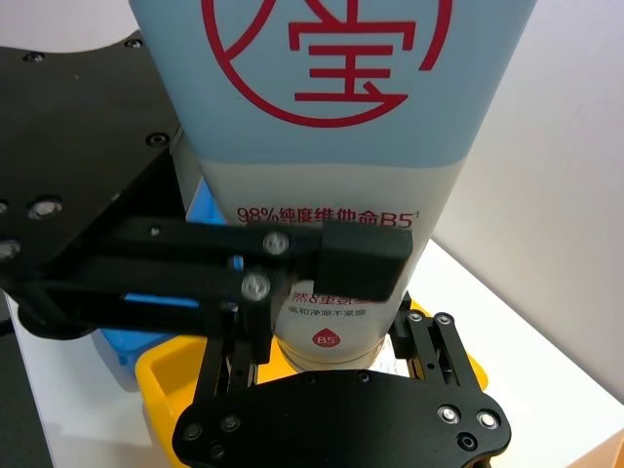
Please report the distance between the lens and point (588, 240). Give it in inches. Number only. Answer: 16.1
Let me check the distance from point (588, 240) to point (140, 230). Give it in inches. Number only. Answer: 18.5
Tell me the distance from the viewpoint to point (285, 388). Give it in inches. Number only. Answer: 4.6
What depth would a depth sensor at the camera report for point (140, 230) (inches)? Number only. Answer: 2.9
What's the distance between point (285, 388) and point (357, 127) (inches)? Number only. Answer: 3.2
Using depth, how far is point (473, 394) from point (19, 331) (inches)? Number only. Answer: 15.4
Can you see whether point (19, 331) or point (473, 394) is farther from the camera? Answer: point (19, 331)
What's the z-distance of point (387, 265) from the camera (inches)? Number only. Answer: 3.6
